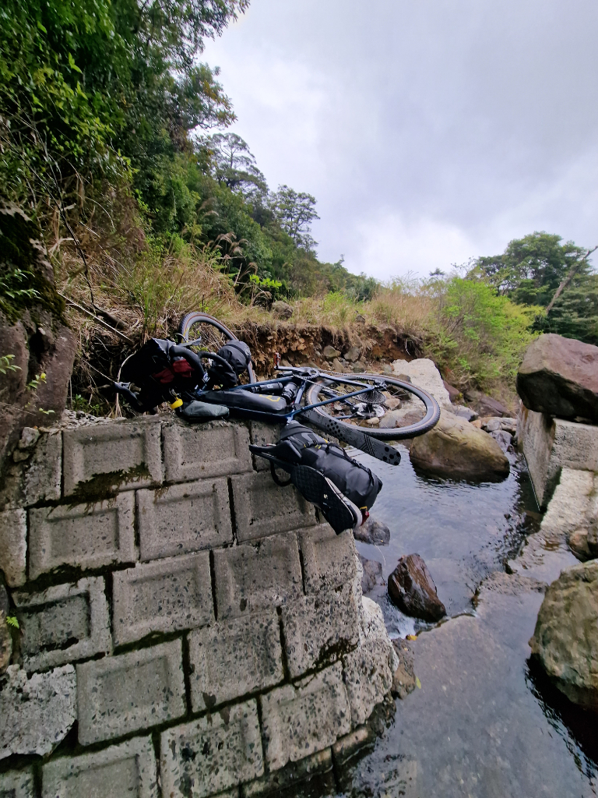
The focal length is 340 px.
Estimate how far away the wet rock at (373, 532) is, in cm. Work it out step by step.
Endpoints: (352, 531), (389, 531)
Actual size ≈ 36.4 cm
Size in pixels = 389 − 352 = 37 px
Depth = focal length × actual size ÷ size in pixels = 340 × 36.4 ÷ 37 = 334.5 cm
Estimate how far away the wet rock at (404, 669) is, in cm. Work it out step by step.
Endpoints: (403, 639), (403, 698)
Actual size ≈ 36.1 cm
Size in pixels = 698 − 639 = 59 px
Depth = focal length × actual size ÷ size in pixels = 340 × 36.1 ÷ 59 = 208.0 cm
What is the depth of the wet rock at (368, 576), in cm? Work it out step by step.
Endpoints: (360, 555), (364, 593)
Actual size ≈ 32.2 cm
Size in pixels = √((364 − 360)² + (593 − 555)²) = 38 px
Depth = focal length × actual size ÷ size in pixels = 340 × 32.2 ÷ 38 = 288.1 cm
